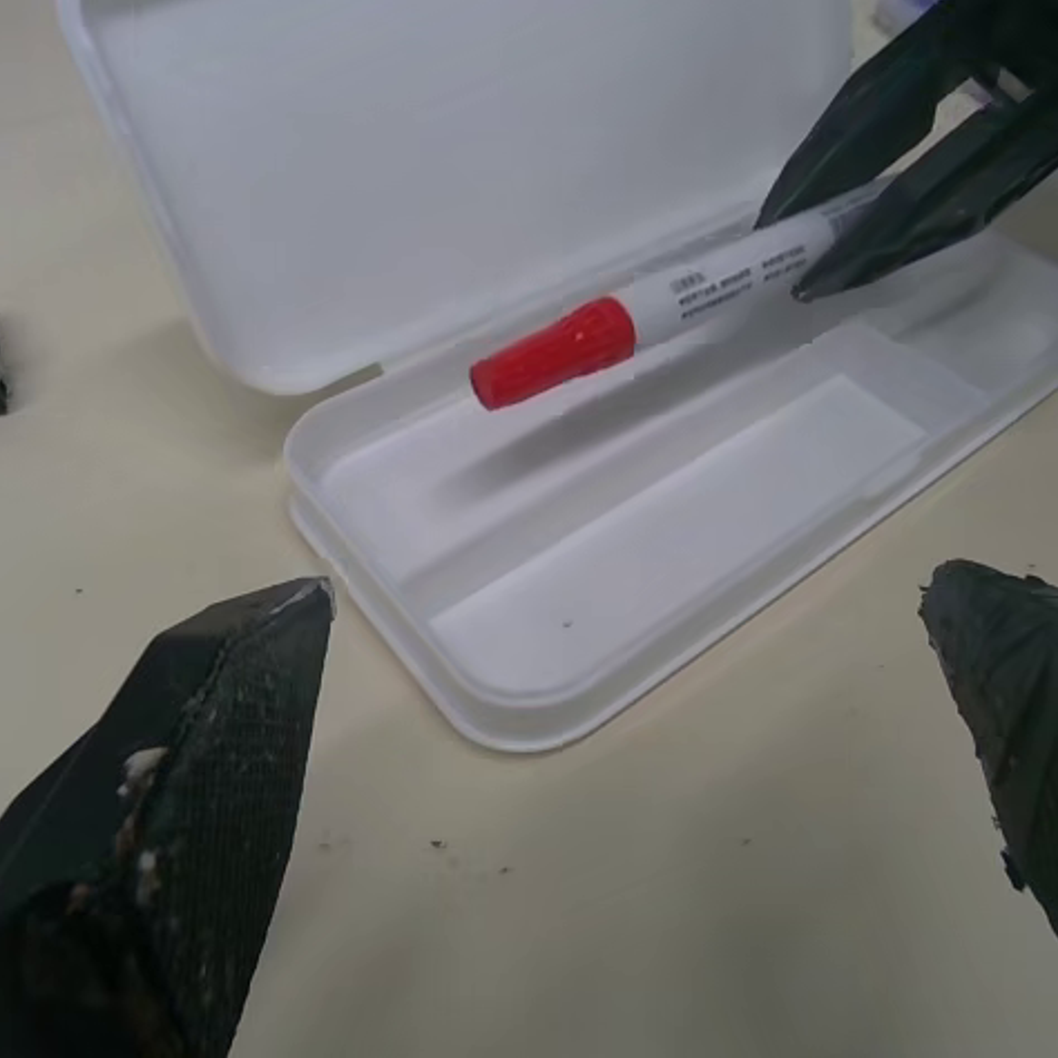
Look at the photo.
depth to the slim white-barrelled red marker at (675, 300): 17.8 cm
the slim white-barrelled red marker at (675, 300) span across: 1.3 cm
